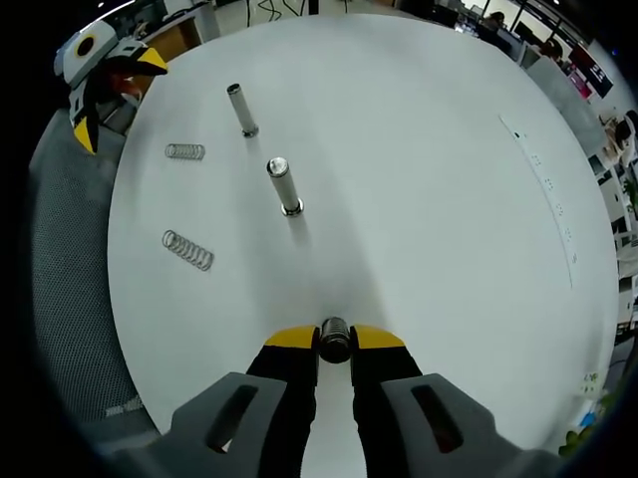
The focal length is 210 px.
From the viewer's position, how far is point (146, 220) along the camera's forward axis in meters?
0.16

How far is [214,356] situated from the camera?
0.418ft

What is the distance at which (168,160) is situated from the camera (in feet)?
0.58

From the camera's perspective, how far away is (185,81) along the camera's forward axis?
228 mm

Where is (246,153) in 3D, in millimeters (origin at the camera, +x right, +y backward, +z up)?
(-75, -176, 77)

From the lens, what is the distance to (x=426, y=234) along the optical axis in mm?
157

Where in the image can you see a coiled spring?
[336, 338]

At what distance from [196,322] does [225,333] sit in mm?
28

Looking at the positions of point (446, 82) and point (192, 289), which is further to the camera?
point (446, 82)

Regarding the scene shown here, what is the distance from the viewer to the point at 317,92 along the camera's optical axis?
0.20 m

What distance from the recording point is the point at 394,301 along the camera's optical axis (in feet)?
0.47

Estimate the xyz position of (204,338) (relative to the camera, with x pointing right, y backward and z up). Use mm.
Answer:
(-96, -131, -80)

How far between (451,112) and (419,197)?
15.6 cm

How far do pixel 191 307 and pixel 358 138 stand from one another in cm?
20.7

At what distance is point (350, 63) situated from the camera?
0.742ft

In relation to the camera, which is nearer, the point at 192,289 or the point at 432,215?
the point at 192,289

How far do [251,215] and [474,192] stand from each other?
0.21 m

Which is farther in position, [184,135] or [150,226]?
[184,135]
